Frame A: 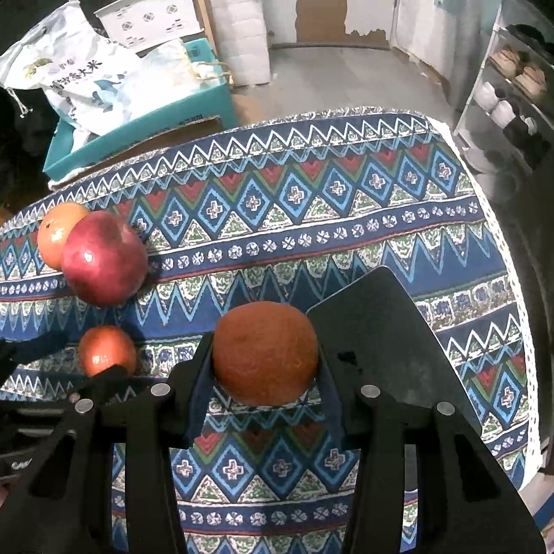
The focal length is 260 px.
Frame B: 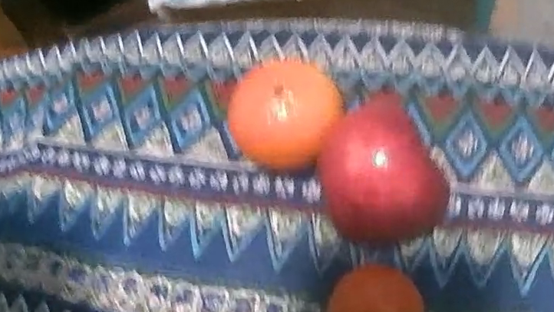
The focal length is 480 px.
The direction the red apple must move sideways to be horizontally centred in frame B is left.
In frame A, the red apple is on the left.
